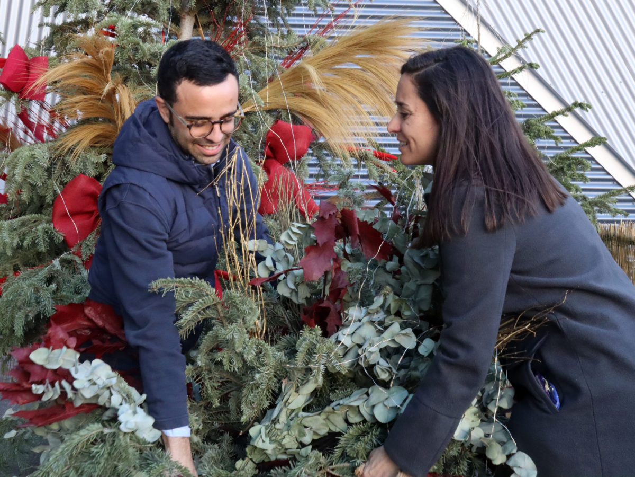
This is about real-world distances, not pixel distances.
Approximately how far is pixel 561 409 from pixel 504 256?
0.33 meters

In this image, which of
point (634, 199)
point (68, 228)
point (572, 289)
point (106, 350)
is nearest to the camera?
point (572, 289)

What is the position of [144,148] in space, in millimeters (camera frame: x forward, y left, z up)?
(1253, 409, 213)

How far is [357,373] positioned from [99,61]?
1.45 meters

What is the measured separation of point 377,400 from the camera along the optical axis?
108 cm

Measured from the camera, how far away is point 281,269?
1.32m

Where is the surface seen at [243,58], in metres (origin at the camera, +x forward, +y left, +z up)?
(2.14, 0.30, 0.73)

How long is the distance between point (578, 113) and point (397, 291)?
3660mm

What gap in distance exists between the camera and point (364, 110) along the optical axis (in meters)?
2.06

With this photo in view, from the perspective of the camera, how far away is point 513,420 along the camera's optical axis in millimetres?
1101

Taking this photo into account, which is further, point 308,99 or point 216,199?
point 308,99

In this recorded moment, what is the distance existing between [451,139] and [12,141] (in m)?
1.93

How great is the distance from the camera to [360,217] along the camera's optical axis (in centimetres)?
133

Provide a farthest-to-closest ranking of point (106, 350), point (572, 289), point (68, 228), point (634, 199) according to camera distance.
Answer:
1. point (634, 199)
2. point (68, 228)
3. point (106, 350)
4. point (572, 289)

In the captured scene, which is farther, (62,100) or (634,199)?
(634,199)

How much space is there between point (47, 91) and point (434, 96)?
159 centimetres

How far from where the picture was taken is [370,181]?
322 cm

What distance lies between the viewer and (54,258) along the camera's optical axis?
81.1 inches

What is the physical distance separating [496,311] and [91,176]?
1.53 m

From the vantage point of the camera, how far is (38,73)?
195 centimetres

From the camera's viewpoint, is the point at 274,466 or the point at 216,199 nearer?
the point at 274,466

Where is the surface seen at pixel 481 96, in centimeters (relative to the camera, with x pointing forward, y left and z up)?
(108, -33, 29)

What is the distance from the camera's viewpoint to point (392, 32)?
2020mm
